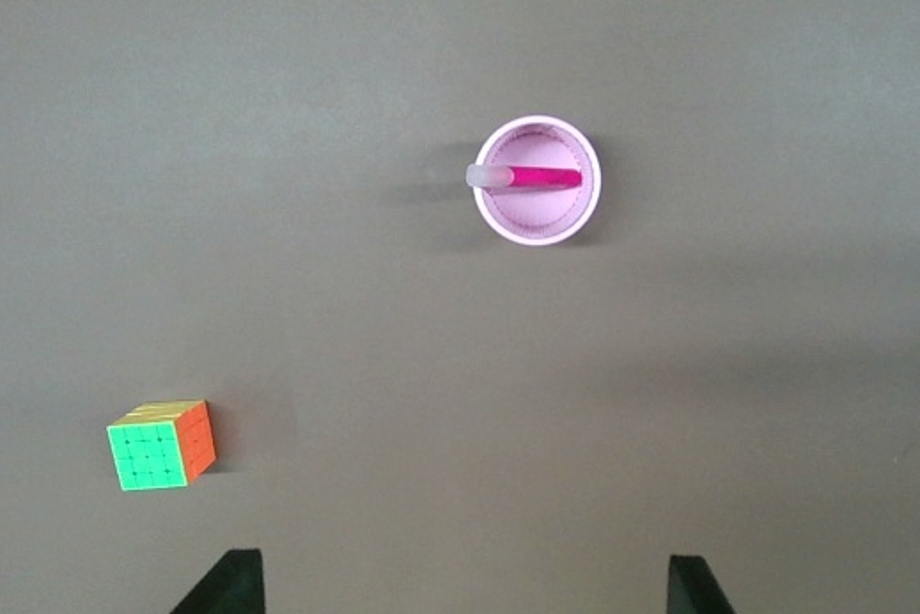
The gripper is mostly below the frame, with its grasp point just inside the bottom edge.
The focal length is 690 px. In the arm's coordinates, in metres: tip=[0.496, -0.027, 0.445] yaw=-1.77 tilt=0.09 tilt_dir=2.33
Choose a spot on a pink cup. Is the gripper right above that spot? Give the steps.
Pink cup: at (532, 217)
Going straight down, the gripper lands at: (521, 325)
Offset right in the image ~ 0.012 m
Offset up in the image ~ 0.093 m
Image right, in the arm's axes = (cos(yaw), sin(yaw)) = (cos(-1.77), sin(-1.77)) = (-0.198, -0.980)
Image up, in the arm's axes = (-sin(yaw), cos(yaw)) = (0.980, -0.198)
Move = offset right * image right + offset up * image up = 0.012 * (-0.198, -0.980) + 0.093 * (0.980, -0.198) = (0.089, -0.030) m
Goal = tip + move = (0.496, -0.027) + (0.089, -0.030) = (0.585, -0.057) m
Distance to move = sqrt(0.089**2 + (-0.030)**2) = 0.094 m
Lined up (within 0.02 m)? 0.094 >= 0.02, so no
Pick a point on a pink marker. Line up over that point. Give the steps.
Pink marker: at (481, 176)
Going straight down, the gripper lands at: (521, 325)
Offset right in the image ~ -0.021 m
Offset up in the image ~ 0.121 m
Image right, in the arm's axes = (cos(yaw), sin(yaw)) = (cos(-1.77), sin(-1.77)) = (-0.198, -0.980)
Image up, in the arm's axes = (-sin(yaw), cos(yaw)) = (0.980, -0.198)
Move = offset right * image right + offset up * image up = -0.021 * (-0.198, -0.980) + 0.121 * (0.980, -0.198) = (0.123, -0.003) m
Goal = tip + move = (0.496, -0.027) + (0.123, -0.003) = (0.619, -0.030) m
Distance to move = sqrt(0.123**2 + (-0.003)**2) = 0.123 m
Lined up before moving (within 0.02 m)? 0.123 >= 0.02, so no
